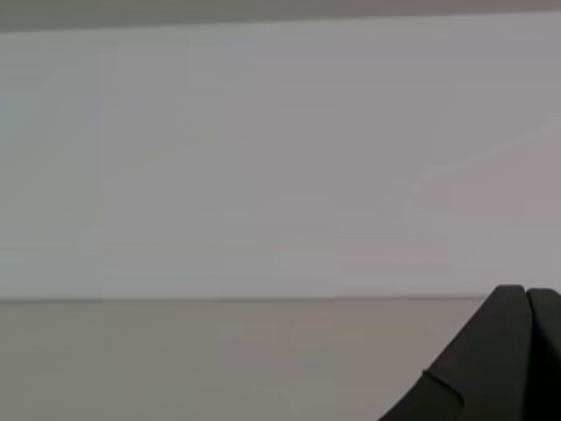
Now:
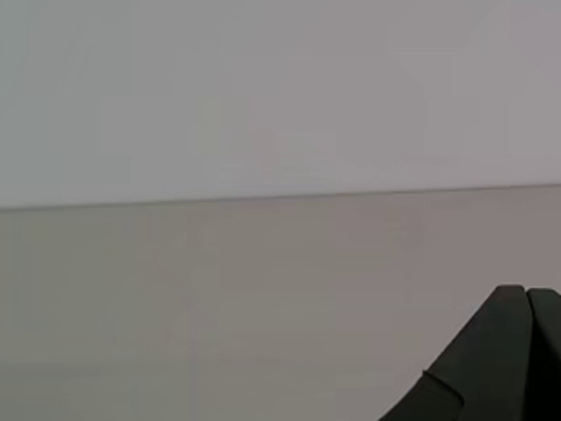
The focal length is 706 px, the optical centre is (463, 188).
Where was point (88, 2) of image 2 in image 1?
[105, 106]
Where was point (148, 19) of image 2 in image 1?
[161, 123]
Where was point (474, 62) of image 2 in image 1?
[474, 175]
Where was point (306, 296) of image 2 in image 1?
[299, 404]
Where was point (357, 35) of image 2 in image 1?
[362, 146]
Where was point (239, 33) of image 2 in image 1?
[248, 140]
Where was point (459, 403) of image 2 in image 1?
on the gripper
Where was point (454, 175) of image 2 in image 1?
[451, 283]
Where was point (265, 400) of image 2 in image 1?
out of view
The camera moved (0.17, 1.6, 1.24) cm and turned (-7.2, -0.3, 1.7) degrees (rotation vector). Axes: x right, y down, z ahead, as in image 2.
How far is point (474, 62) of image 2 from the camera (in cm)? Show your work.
In image 1: (474, 175)
Lens distortion: small
Corrected for the turn = (474, 175) rotated by (7.2, 0.3, -1.7) degrees = (476, 85)
Shift in y = 85 − 62 = 23 px
Pixels from centre = 85 − 188 = -103 px
Depth = (focal length × move down − pixels from centre × move ahead) ÷ shift = (706 × 1.6 − (-103) × 1.24) ÷ 23 = (1129.6 − (-127.72)) ÷ 23 = 1257.32 ÷ 23 = 54.7 cm
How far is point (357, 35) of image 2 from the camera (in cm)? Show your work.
In image 1: (362, 146)
Lens distortion: small
Corrected for the turn = (362, 146) rotated by (7.2, 0.3, -1.7) degrees = (362, 59)
Shift in y = 59 − 35 = 24 px
Pixels from centre = 59 − 188 = -129 px
Depth = (focal length × move down − pixels from centre × move ahead) ÷ shift = (706 × 1.6 − (-129) × 1.24) ÷ 24 = (1129.6 − (-159.96)) ÷ 24 = 1289.56 ÷ 24 = 53.7 cm
